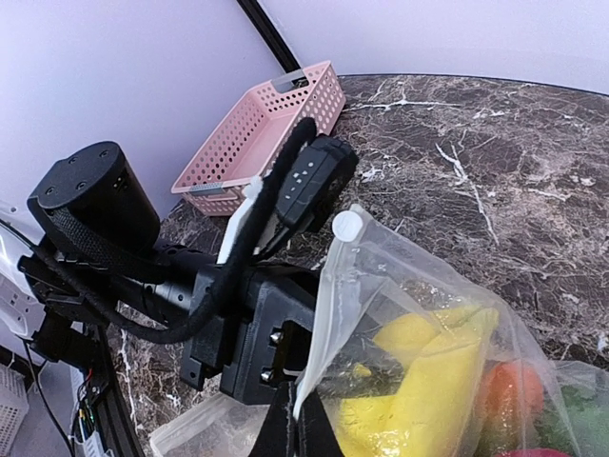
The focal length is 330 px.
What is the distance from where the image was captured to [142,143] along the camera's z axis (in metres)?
0.624

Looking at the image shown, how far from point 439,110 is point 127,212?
421mm

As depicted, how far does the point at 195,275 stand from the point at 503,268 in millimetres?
248

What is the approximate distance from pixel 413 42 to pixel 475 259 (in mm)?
418

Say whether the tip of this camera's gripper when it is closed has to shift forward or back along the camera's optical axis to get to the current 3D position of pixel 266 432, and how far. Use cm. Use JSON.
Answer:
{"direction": "back", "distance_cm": 2.9}

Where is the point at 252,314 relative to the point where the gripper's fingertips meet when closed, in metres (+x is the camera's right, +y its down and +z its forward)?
(-0.021, -0.010, 0.061)

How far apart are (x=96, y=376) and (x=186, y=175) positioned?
1.223ft

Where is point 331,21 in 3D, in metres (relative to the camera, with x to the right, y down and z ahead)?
(0.072, -0.420, 0.566)

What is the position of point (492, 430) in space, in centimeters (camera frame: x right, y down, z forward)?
(12.0, 12.3, 14.7)

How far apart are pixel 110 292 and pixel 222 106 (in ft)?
2.006

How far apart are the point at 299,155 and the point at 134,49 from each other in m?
0.607

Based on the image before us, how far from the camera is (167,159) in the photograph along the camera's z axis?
0.670m

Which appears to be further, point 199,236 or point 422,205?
point 199,236

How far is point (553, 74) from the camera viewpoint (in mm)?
332

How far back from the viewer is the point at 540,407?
5.88 inches

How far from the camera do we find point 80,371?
1.473 ft

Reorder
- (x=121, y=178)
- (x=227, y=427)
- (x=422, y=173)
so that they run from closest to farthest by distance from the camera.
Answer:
(x=121, y=178) → (x=227, y=427) → (x=422, y=173)

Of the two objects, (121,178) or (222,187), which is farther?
(222,187)

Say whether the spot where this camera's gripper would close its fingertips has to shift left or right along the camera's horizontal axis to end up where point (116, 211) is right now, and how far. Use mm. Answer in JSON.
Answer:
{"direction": "left", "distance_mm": 92}

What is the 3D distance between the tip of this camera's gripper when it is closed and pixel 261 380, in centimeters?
5.8

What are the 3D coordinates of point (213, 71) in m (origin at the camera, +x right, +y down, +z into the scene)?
(-0.188, -0.361, 0.673)

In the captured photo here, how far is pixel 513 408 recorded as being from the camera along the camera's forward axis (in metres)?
0.150

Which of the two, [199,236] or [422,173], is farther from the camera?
[199,236]

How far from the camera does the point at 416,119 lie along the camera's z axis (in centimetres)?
42.9

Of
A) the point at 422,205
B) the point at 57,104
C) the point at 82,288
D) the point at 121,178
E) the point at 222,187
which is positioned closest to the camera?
the point at 121,178

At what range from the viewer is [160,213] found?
2.253 feet

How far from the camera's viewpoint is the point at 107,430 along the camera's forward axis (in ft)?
1.168
